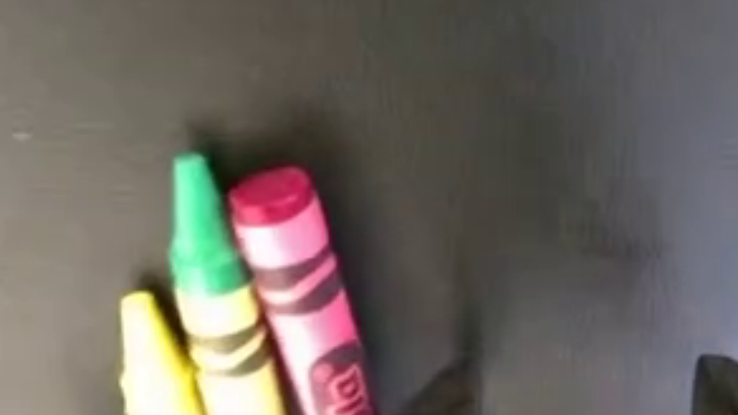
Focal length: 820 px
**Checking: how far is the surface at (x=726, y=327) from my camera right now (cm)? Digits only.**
10.4

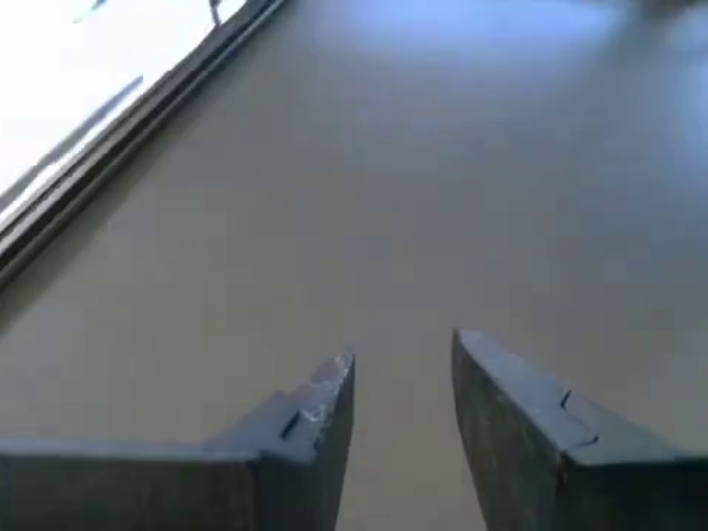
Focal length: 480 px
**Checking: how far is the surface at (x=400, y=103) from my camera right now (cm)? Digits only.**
36.1

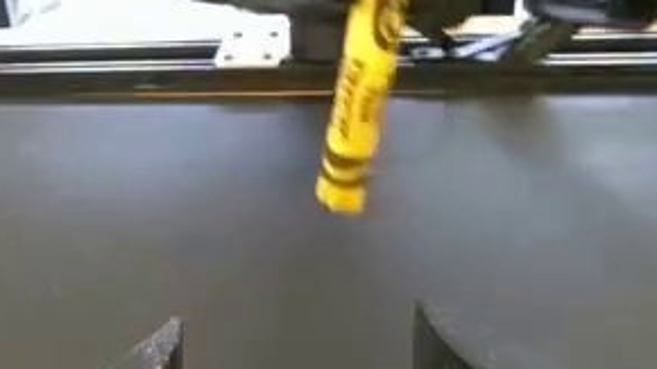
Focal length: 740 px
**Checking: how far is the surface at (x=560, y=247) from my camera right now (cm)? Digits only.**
38.2

